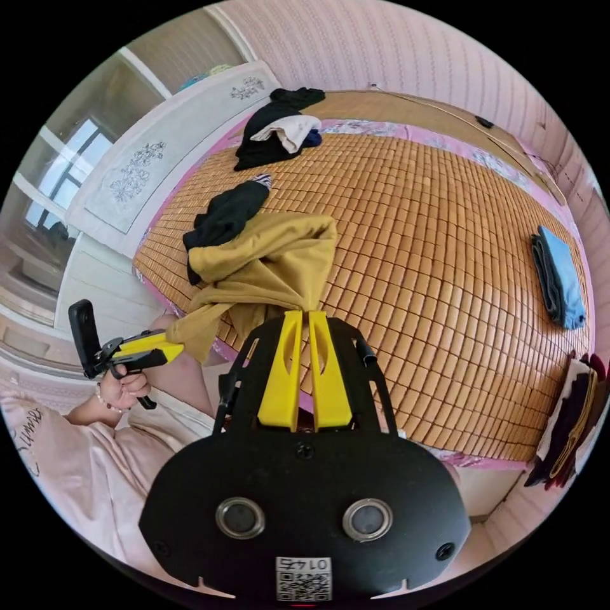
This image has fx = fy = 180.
Question: Depth of pixel (328, 201) from the viewer? Roughly is fine. Reply in plain English.
Answer: Estimated at 38 cm.

Question: Depth of pixel (187, 426) from the viewer? Roughly is fine. Reply in plain English.
Answer: Estimated at 28 cm.

Question: Depth of pixel (437, 373) from the viewer? Roughly is fine. Reply in plain English.
Answer: Estimated at 24 cm.

